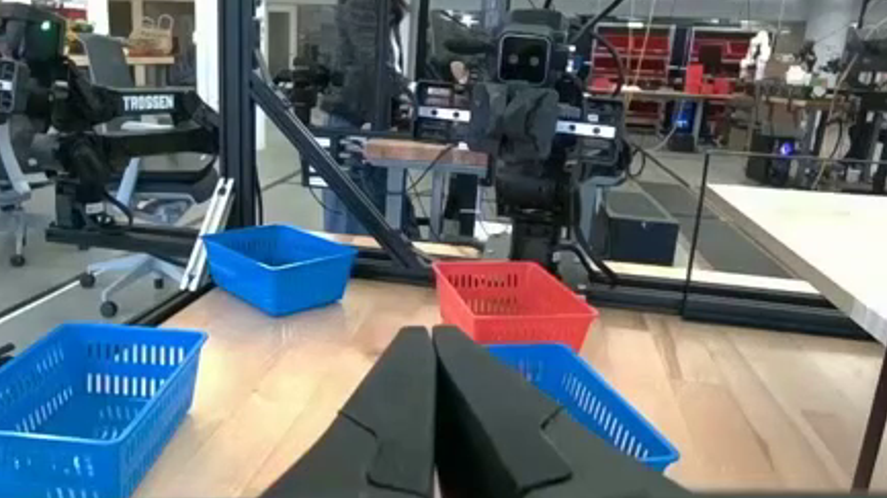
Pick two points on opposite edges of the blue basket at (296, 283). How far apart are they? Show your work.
Real size ~ 15.8 cm
Edges: (212, 270), (349, 270)
Apparent size = 349 - 212 = 137 px
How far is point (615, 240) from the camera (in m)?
2.20
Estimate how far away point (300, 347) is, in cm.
60.8
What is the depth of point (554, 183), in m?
0.70
